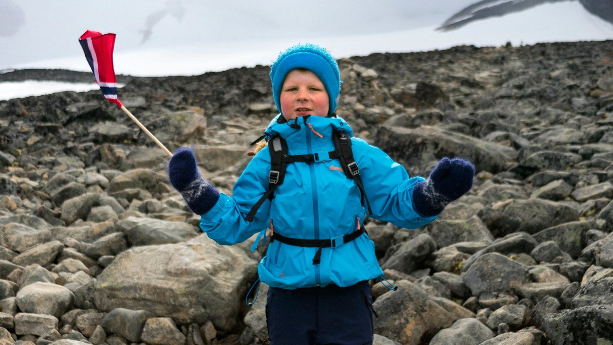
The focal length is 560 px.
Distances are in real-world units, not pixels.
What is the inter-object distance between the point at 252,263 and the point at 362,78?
31.9ft

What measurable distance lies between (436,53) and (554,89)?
8581 mm

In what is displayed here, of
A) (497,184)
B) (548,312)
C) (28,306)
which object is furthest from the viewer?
(497,184)

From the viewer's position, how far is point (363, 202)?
2.36 m

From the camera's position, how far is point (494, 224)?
4.36 meters

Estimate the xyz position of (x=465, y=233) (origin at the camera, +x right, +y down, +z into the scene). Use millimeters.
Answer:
(1184, 453, 4156)

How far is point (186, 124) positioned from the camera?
8.73 metres

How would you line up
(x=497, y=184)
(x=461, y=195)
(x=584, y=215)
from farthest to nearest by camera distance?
(x=497, y=184) → (x=584, y=215) → (x=461, y=195)

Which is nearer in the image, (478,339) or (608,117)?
(478,339)

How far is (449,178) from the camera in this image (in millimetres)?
2043

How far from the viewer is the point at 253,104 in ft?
37.5

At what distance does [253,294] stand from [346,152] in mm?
1598

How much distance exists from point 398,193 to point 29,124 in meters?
9.26

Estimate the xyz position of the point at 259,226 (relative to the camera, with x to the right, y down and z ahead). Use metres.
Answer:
(-0.19, 0.22, 2.34)

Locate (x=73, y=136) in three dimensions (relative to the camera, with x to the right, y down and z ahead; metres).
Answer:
(-3.58, -0.55, 8.73)

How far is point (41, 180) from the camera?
6463 mm

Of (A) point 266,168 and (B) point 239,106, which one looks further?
(B) point 239,106

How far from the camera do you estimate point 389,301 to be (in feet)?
10.0

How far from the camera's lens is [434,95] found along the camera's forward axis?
11194mm

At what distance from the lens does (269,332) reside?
2298 millimetres

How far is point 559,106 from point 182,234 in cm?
734

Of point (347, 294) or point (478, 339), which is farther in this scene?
point (478, 339)

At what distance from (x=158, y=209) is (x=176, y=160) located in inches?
131
